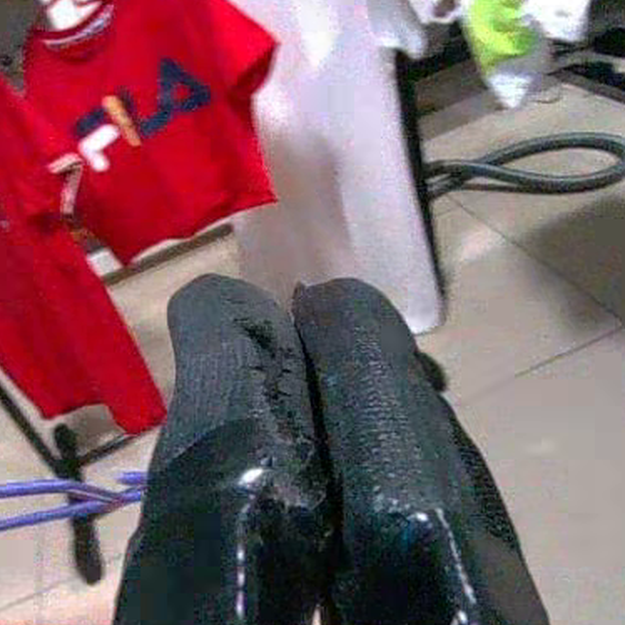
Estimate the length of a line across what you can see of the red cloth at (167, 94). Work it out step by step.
Actual span ≈ 31.0 cm
Edges: (41, 147), (272, 51)
Apparent span = √((272 - 41)² + (147 - 51)²) = 250 px
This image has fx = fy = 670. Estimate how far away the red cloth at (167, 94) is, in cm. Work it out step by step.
Depth = focal length × actual span / apparent span = 670 × 31.0 / 250 = 83.1 cm
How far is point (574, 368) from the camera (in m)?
1.046
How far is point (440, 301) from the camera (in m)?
1.179
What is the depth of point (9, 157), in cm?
84.2
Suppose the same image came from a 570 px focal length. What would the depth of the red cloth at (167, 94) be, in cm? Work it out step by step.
Depth = focal length × actual span / apparent span = 570 × 31.0 / 250 = 70.7 cm
